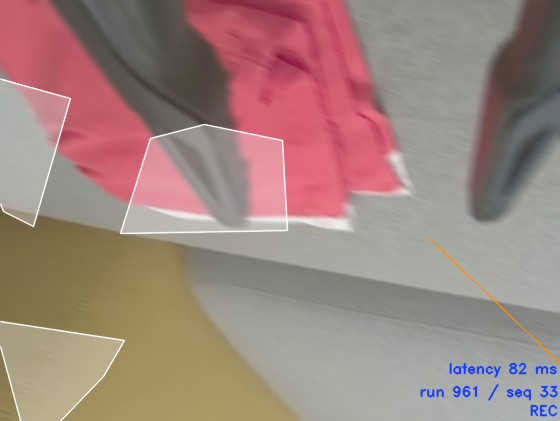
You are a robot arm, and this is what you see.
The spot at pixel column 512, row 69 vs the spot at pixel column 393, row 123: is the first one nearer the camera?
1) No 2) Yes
2

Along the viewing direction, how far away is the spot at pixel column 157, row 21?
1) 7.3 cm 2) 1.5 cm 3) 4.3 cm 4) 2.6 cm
1

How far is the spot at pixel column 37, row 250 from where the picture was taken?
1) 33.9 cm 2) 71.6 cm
2

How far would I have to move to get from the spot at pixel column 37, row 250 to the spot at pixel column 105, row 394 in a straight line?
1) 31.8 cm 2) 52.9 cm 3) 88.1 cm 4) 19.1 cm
4

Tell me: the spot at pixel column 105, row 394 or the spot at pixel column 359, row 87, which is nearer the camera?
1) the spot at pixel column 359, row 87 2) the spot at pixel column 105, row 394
1

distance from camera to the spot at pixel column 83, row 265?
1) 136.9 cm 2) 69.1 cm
2

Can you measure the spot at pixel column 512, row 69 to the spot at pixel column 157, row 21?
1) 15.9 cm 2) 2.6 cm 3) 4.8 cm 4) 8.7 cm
3

